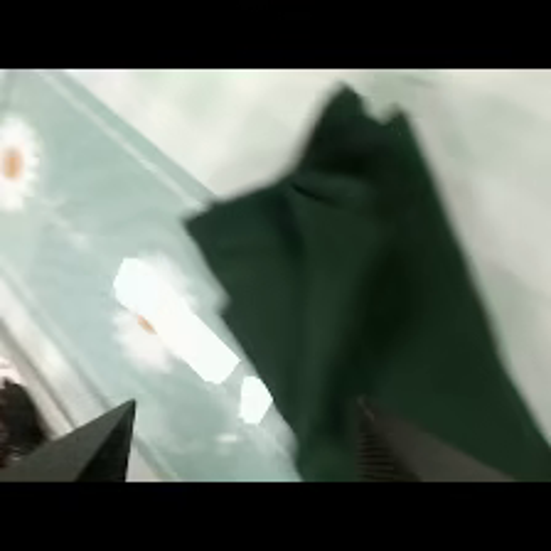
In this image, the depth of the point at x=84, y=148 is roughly 557 mm.
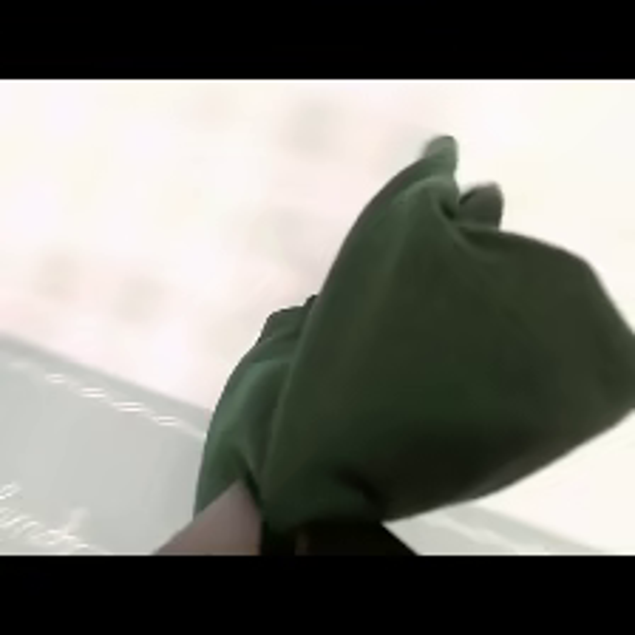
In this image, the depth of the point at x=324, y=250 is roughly 462 mm.
